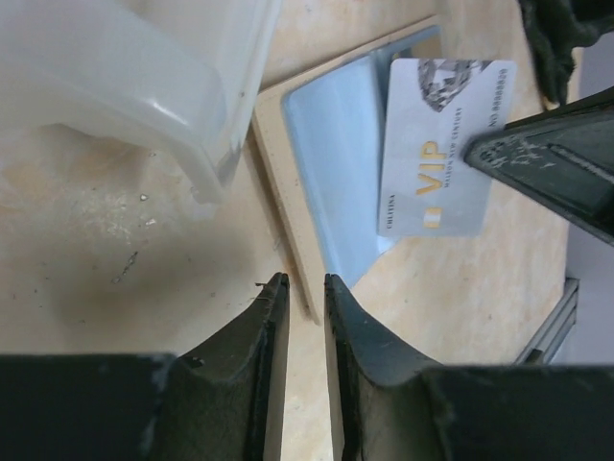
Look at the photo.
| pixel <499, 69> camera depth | 7.0 inches. |
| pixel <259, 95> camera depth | 5.8 inches. |
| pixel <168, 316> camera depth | 5.4 inches. |
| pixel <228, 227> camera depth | 5.9 inches. |
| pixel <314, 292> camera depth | 7.1 inches. |
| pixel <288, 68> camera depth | 6.4 inches. |
